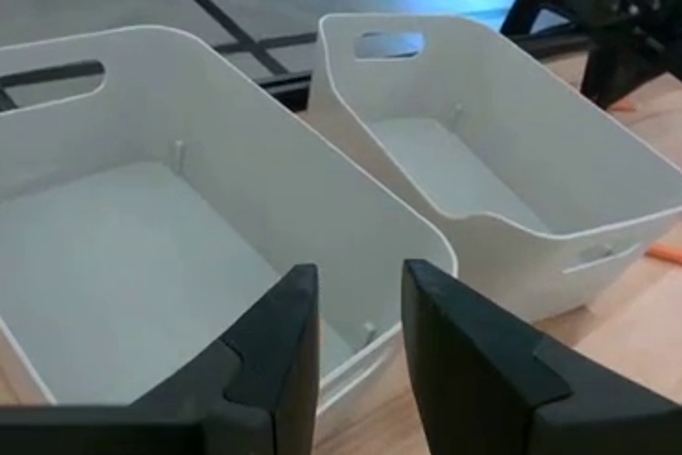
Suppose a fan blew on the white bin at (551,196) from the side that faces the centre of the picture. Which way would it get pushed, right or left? right
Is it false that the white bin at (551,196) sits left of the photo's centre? yes
